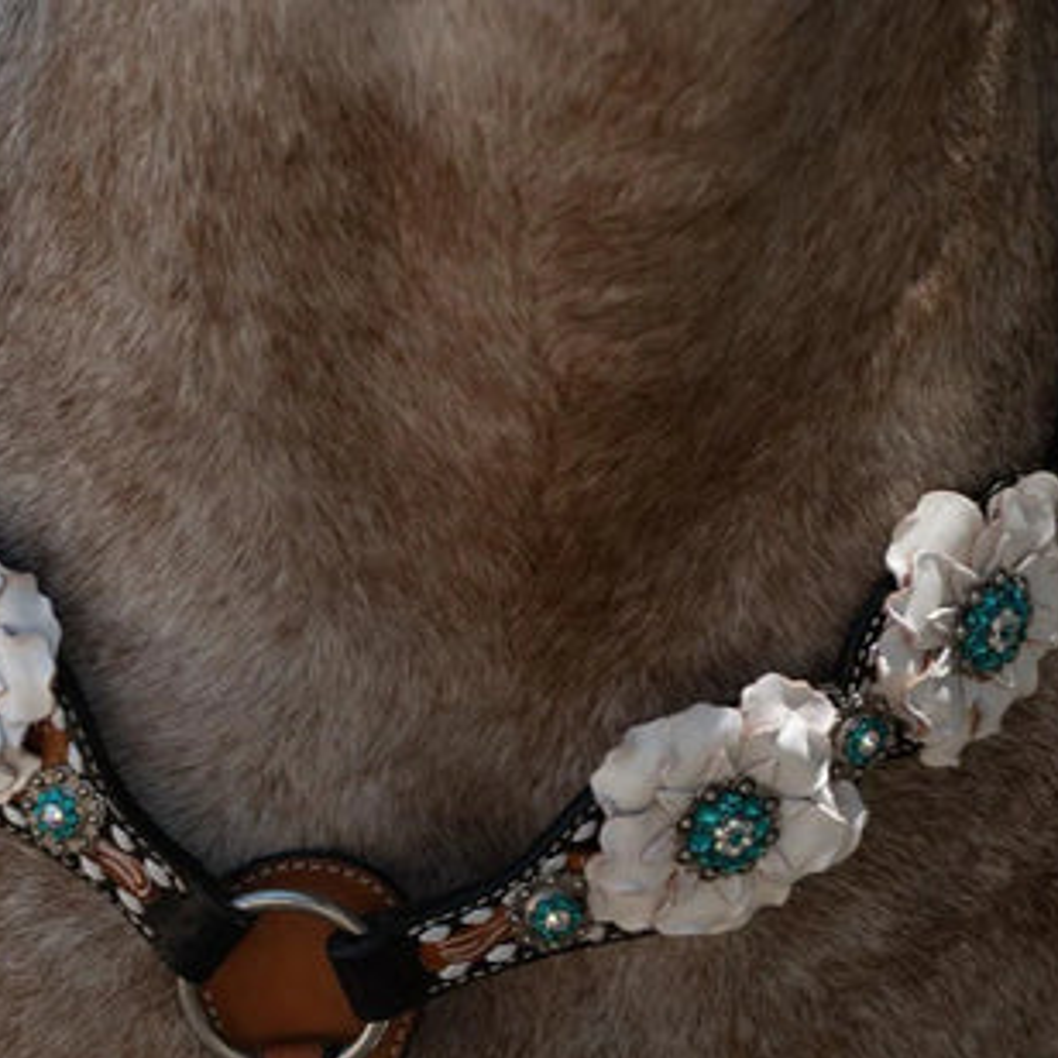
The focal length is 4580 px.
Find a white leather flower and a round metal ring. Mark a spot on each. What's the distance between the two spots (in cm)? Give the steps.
White leather flower: at (973, 609), depth: about 140.1 cm
Round metal ring: at (304, 912), depth: about 141.1 cm
Difference in the image plane: about 22.5 cm
Depth difference = 141.1 - 140.1 = 1.0 cm
Straight-line distance = sqrt(difference in the image plane^2 + depth difference^2) = sqrt(22.5^2 + 1.0^2) = 22.5 cm
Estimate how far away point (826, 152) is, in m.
1.344
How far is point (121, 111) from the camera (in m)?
1.404
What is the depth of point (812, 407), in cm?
139.0
